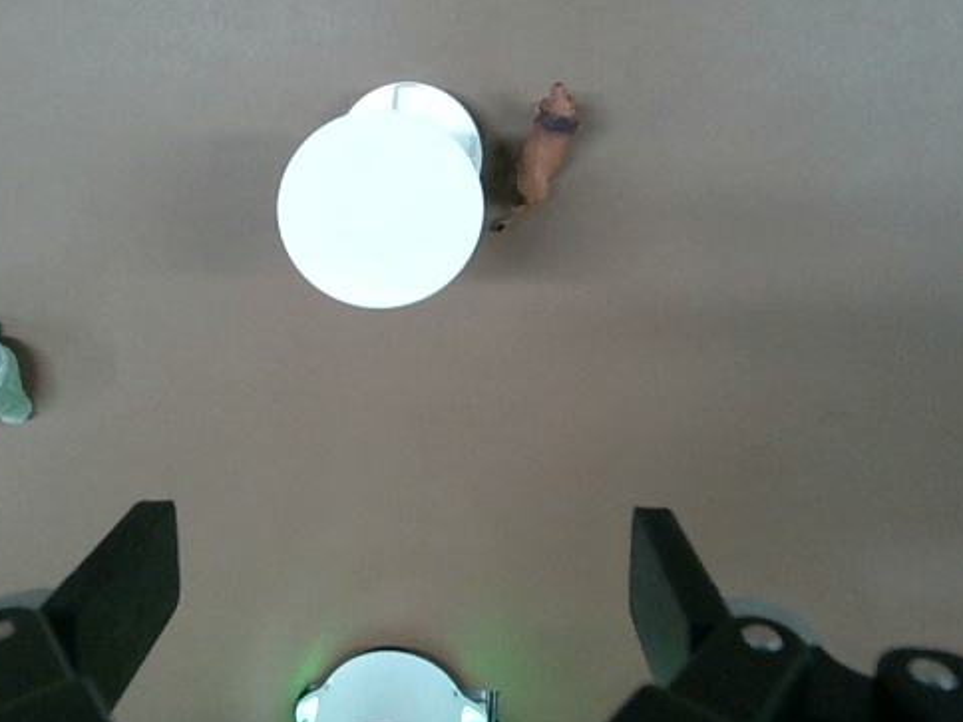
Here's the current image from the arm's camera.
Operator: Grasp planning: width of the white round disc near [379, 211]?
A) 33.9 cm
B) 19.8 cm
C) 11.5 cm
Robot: C
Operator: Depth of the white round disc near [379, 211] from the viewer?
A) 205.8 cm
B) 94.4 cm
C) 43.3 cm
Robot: C
